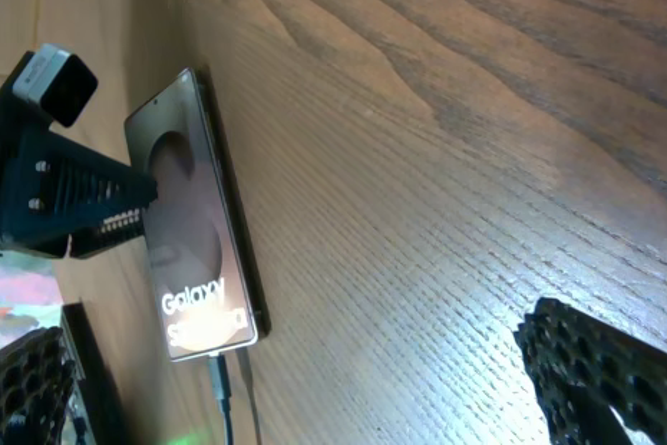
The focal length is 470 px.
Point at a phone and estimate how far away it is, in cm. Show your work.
Pixel: (200, 256)
Opposite edges: (160, 93), (221, 350)
Apparent size = sqrt((221 - 160)^2 + (350 - 93)^2) = 264 px
Real size ≈ 16.0 cm
Depth = focal length * real size / apparent size = 470 * 16.0 / 264 = 28.5 cm
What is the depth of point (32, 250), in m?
0.263
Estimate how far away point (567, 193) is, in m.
0.125
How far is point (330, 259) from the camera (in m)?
0.200
